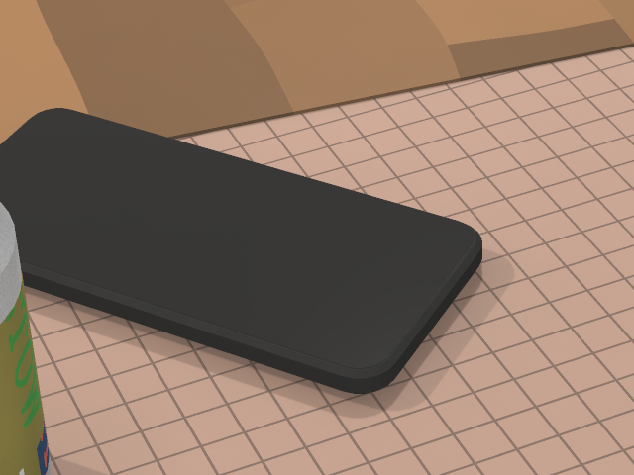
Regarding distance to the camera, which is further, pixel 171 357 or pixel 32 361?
pixel 171 357

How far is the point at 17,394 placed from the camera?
453mm

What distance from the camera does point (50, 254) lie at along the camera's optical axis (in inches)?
21.82

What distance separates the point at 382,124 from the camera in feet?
2.02

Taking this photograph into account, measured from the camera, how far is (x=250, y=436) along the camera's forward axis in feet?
1.67

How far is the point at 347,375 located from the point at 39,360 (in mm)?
83

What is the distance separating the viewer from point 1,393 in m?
0.45

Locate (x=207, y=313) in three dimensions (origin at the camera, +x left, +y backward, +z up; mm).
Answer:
(28, -532, -20)

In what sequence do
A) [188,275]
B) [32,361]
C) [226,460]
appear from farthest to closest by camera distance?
[188,275], [226,460], [32,361]

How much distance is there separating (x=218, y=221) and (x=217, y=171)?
2.4cm

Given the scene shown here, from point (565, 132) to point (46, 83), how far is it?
0.530ft

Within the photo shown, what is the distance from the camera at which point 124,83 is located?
63.6 cm

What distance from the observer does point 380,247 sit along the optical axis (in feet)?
1.81

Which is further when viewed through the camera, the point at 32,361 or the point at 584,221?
the point at 584,221

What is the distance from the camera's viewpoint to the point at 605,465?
0.50 metres

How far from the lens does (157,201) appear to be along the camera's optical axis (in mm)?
572

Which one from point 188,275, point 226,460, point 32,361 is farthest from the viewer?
point 188,275

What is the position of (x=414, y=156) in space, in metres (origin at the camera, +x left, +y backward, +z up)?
(-0.029, -0.602, 0.024)

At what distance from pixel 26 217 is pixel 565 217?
15.1 centimetres

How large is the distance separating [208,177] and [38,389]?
127mm

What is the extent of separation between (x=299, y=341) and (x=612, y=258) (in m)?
0.10

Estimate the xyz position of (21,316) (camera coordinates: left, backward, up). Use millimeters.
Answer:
(65, -449, -17)

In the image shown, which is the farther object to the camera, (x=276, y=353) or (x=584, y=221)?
(x=584, y=221)
